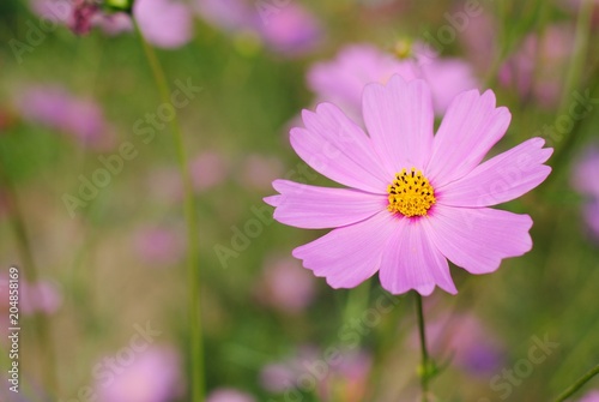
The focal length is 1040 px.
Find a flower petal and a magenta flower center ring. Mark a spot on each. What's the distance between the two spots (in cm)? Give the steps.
Flower petal: pixel (322, 205), depth ≈ 26.4 cm
Magenta flower center ring: pixel (410, 193), depth ≈ 26.6 cm
Offset in the image plane ≈ 2.3 cm
Depth offset = 26.6 − 26.4 = 0.2 cm
Distance = √(offset in the image plane² + depth offset²) = √(2.3² + 0.2²) = 2.3 cm
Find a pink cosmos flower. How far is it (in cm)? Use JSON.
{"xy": [409, 189], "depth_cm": 26.7}
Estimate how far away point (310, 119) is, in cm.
26.7
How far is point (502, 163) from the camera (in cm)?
25.4
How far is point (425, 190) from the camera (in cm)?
27.1
